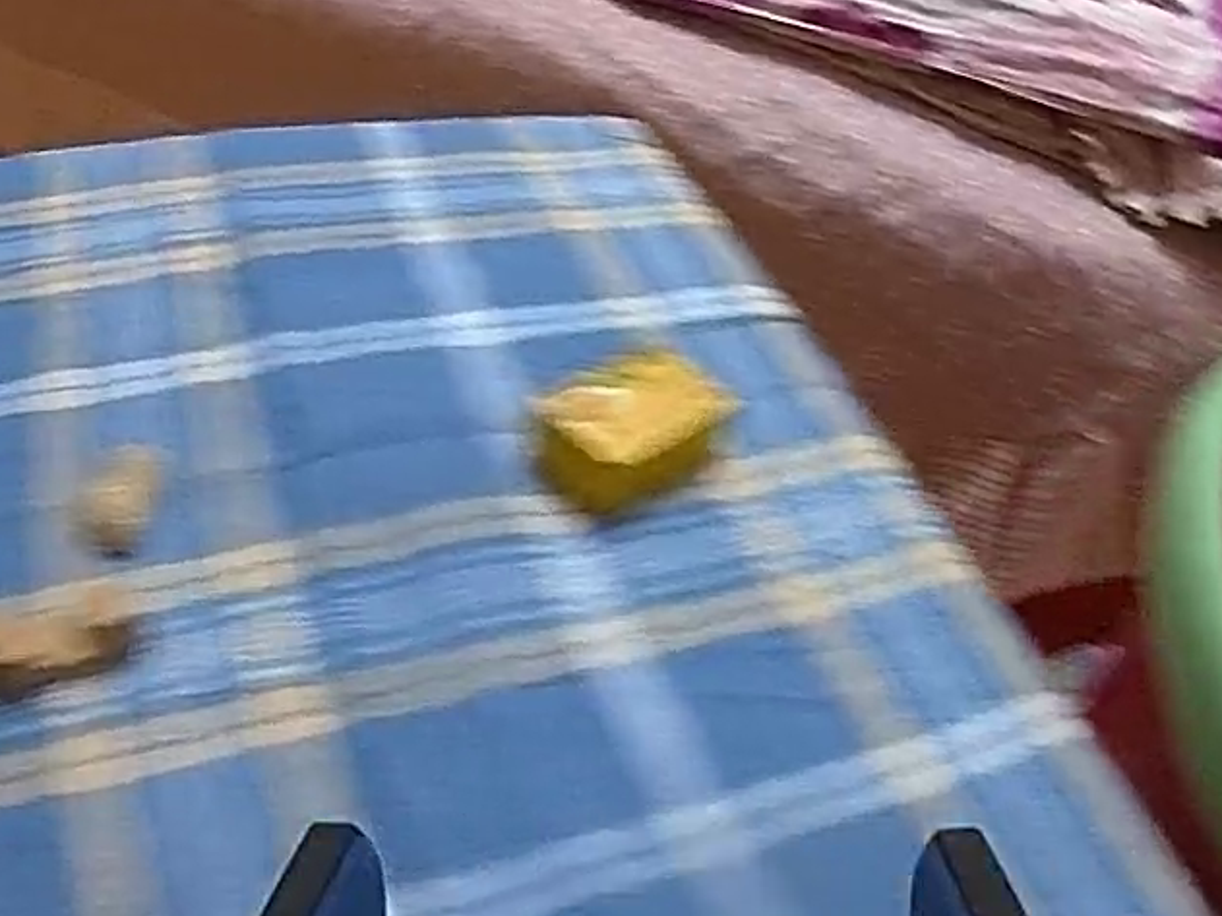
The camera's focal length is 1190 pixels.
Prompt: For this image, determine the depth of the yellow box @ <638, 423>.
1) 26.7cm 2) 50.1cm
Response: 1

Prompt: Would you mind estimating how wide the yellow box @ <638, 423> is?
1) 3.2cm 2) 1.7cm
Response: 1

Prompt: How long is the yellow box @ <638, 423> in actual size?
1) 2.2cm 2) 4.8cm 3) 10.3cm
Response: 2

